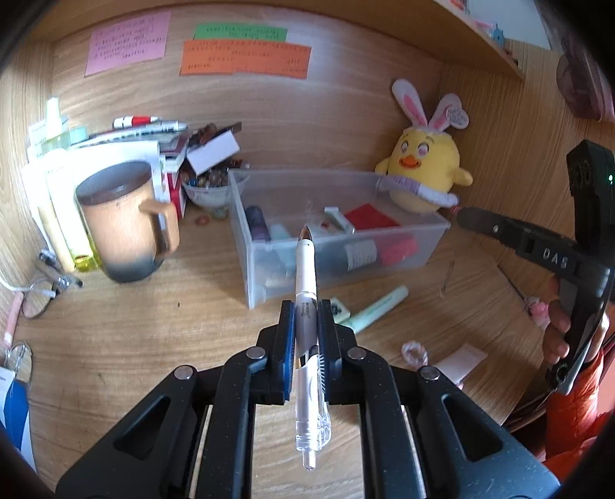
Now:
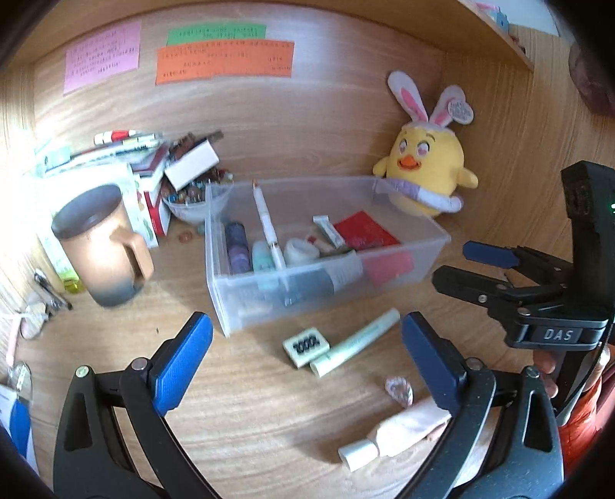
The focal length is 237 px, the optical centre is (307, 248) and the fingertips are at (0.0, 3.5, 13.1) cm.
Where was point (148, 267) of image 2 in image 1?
[176, 239]
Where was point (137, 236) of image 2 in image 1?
[170, 206]
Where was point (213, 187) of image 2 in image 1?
[235, 173]
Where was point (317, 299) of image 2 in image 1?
[335, 275]
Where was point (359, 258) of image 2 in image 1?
[372, 237]
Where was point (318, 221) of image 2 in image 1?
[329, 211]
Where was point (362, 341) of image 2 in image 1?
[378, 311]
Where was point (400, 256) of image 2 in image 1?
[407, 239]
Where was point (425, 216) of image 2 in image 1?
[424, 211]
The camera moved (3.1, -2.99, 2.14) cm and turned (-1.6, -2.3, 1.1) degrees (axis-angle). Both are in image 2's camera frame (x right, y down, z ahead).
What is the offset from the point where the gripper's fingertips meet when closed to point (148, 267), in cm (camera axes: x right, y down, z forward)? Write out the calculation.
Match in image 1: (176, 239)
Lens distortion: too large to triangulate
Depth ≈ 18.6 cm
Right of the camera ≈ -14.9 cm
Down from the camera ≈ 1.8 cm
Offset = (right, down, depth) − fingertips = (-14.9, 1.8, 18.6) − (0.0, 3.5, 13.1) = (-14.9, -1.7, 5.5) cm
Would closing now pinch that exact spot? no
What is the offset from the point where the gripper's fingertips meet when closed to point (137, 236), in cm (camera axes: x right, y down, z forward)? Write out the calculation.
Match in image 1: (170, 206)
Lens distortion: too large to triangulate
Depth ≈ 16.6 cm
Right of the camera ≈ -14.7 cm
Down from the camera ≈ -1.0 cm
Offset = (right, down, depth) − fingertips = (-14.7, -1.0, 16.6) − (0.0, 3.5, 13.1) = (-14.7, -4.5, 3.5) cm
Would closing now pinch that exact spot? no
